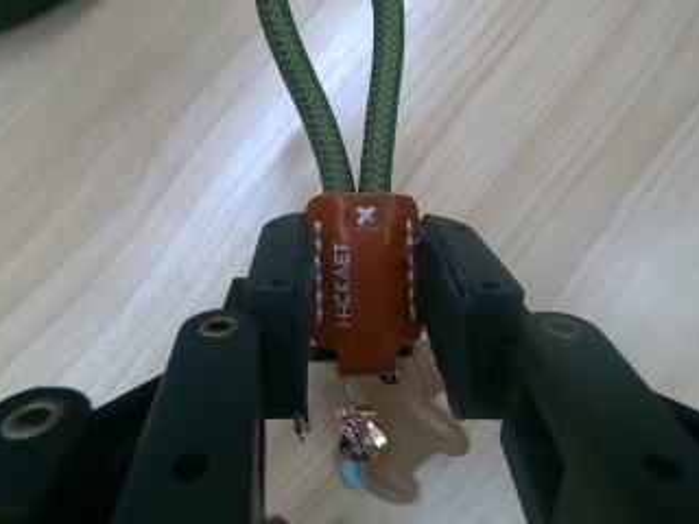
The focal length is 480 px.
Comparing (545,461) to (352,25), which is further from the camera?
(352,25)

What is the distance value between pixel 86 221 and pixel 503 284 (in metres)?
0.14

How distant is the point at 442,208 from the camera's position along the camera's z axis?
0.550ft

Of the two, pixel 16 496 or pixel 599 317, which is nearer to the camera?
pixel 16 496

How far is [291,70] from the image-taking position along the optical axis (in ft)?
0.33

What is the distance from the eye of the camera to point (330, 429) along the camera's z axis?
0.16 m

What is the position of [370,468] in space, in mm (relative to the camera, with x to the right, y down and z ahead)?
(7, 68, 155)

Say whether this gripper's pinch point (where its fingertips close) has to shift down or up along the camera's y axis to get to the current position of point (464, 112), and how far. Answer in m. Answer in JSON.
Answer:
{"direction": "up", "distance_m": 0.056}

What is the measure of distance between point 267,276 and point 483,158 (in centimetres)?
11.6

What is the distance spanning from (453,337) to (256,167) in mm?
104

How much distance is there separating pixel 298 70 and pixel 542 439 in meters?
0.08

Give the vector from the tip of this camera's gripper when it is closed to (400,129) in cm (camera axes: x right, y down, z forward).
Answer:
(1.2, -4.9, 5.7)

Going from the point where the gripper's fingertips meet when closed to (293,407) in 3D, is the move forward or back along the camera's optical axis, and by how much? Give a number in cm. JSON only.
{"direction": "back", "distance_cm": 3.1}

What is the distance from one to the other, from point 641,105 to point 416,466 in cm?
15.4

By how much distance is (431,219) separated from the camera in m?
0.11

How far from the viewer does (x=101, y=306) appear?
0.503ft

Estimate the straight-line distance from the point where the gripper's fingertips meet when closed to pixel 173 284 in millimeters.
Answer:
79

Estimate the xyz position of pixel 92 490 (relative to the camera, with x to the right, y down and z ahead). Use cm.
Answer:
(-3.3, 2.9, 5.9)

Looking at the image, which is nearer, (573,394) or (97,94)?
(573,394)

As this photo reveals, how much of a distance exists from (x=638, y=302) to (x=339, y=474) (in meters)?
0.12

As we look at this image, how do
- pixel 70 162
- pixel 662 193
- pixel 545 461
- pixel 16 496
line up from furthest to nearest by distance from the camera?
1. pixel 662 193
2. pixel 70 162
3. pixel 545 461
4. pixel 16 496

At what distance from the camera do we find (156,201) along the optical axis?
0.16m

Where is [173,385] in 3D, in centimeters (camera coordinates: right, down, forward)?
(-2.3, 1.6, 6.1)

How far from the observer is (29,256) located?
152 millimetres

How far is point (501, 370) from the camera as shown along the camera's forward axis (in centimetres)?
8.1

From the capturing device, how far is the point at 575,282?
0.557 feet

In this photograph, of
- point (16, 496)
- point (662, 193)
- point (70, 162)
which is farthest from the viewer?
point (662, 193)
